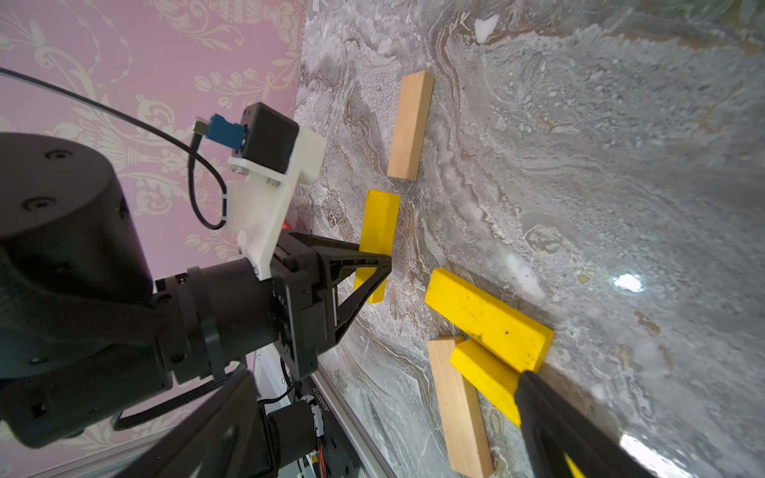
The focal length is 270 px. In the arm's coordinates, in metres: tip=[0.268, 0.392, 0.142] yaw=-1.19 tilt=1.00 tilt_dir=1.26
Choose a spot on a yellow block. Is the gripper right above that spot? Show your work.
Yellow block: at (506, 331)
Where the gripper would land: (523, 335)
Offset right in the picture ~ -0.010 m
Offset up in the picture ~ 0.001 m
Picture right, in the arm's axes = (cos(yaw), sin(yaw)) = (cos(-1.19), sin(-1.19)) = (0.372, -0.928)
Picture up, in the arm's axes = (-sin(yaw), cos(yaw)) = (0.928, 0.372)
Move = offset right * picture right + offset up * picture up = -0.010 * (0.372, -0.928) + 0.001 * (0.928, 0.372) = (-0.003, 0.010) m
Target = tip + move = (0.268, 0.392) + (-0.003, 0.010) = (0.265, 0.402) m
Distance to move = sqrt((-0.003)**2 + 0.010**2) = 0.010 m
Lined up (within 0.02 m)? 0.010 < 0.02, so yes
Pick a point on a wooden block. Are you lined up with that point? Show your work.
Wooden block: at (415, 95)
Where the gripper would land: (523, 335)
Offset right in the picture ~ -0.082 m
Offset up in the picture ~ 0.183 m
Picture right, in the arm's axes = (cos(yaw), sin(yaw)) = (cos(-1.19), sin(-1.19)) = (0.372, -0.928)
Picture up, in the arm's axes = (-sin(yaw), cos(yaw)) = (0.928, 0.372)
Move = offset right * picture right + offset up * picture up = -0.082 * (0.372, -0.928) + 0.183 * (0.928, 0.372) = (0.139, 0.144) m
Target = tip + move = (0.268, 0.392) + (0.139, 0.144) = (0.407, 0.536) m
Distance to move = sqrt(0.139**2 + 0.144**2) = 0.200 m
Lined up (within 0.02 m)? 0.200 >= 0.02, so no
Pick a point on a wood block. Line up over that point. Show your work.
Wood block: at (487, 372)
Where the gripper would land: (523, 335)
Offset right in the picture ~ -0.018 m
Offset up in the picture ~ -0.023 m
Picture right, in the arm's axes = (cos(yaw), sin(yaw)) = (cos(-1.19), sin(-1.19)) = (0.372, -0.928)
Picture up, in the arm's axes = (-sin(yaw), cos(yaw)) = (0.928, 0.372)
Move = offset right * picture right + offset up * picture up = -0.018 * (0.372, -0.928) + (-0.023) * (0.928, 0.372) = (-0.028, 0.008) m
Target = tip + move = (0.268, 0.392) + (-0.028, 0.008) = (0.240, 0.400) m
Distance to move = sqrt((-0.028)**2 + 0.008**2) = 0.029 m
Lined up already (within 0.02 m)? 0.029 >= 0.02, so no
